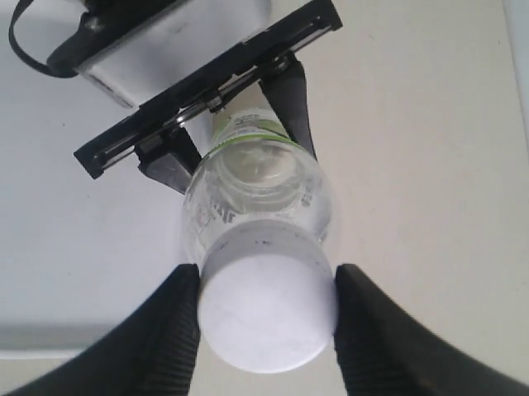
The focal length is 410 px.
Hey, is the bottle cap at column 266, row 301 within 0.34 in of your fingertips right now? no
